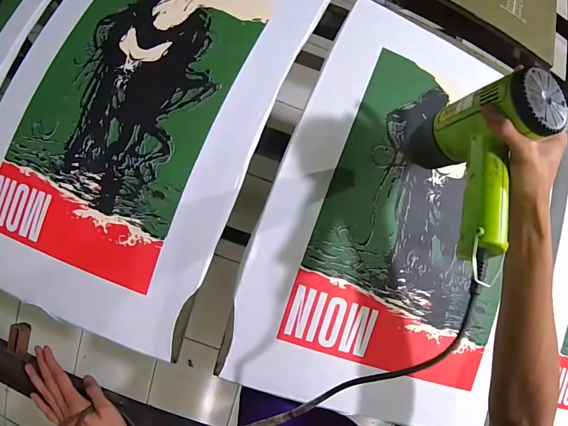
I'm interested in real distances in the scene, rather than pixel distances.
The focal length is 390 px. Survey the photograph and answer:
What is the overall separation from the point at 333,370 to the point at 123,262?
324mm

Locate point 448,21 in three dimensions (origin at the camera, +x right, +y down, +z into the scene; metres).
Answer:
(0.325, -0.425, 0.714)

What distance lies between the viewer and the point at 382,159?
557 mm

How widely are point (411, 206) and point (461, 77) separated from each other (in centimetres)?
25.8

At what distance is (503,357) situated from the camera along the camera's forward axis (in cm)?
33.9

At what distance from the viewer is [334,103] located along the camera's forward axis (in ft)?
1.823

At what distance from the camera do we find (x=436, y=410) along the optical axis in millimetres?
509

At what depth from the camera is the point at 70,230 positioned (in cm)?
49.4

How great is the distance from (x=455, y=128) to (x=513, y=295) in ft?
0.621

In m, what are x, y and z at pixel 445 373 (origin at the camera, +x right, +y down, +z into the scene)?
(0.243, 0.243, 0.522)

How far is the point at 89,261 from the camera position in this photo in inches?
19.27

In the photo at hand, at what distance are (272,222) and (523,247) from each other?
0.314 metres

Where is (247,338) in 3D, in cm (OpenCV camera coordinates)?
(-5.1, 16.3, 49.9)

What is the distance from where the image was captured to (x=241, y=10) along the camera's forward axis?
22.11 inches

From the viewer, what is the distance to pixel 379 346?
515mm

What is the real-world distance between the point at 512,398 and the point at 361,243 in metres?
0.289

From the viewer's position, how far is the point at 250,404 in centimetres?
60.9
